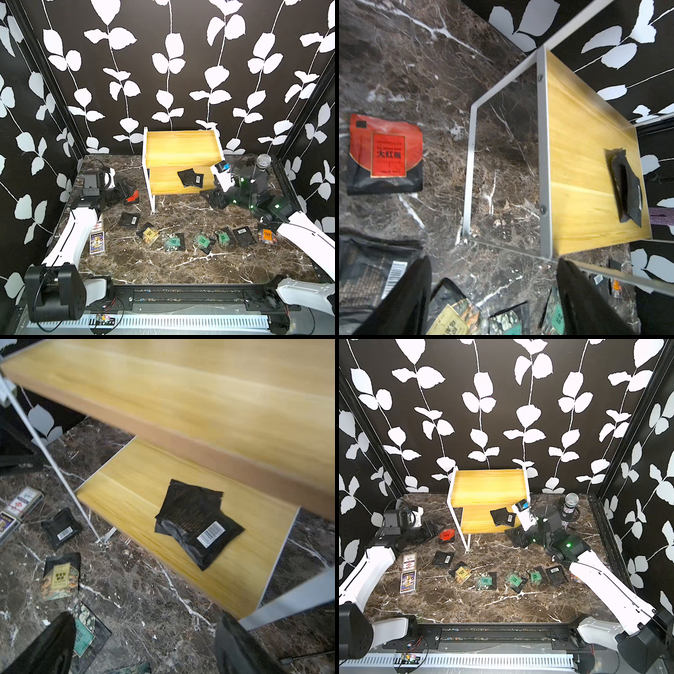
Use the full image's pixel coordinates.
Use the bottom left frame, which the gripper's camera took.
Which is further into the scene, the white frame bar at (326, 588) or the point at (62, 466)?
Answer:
The point at (62, 466)
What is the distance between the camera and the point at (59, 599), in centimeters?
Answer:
~34.9 centimeters
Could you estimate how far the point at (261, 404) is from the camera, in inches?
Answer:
~4.1 inches
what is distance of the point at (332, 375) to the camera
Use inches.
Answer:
~4.6 inches
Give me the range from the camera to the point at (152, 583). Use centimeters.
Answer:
~37.7 centimeters
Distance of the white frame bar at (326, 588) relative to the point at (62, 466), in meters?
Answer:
~0.638 meters
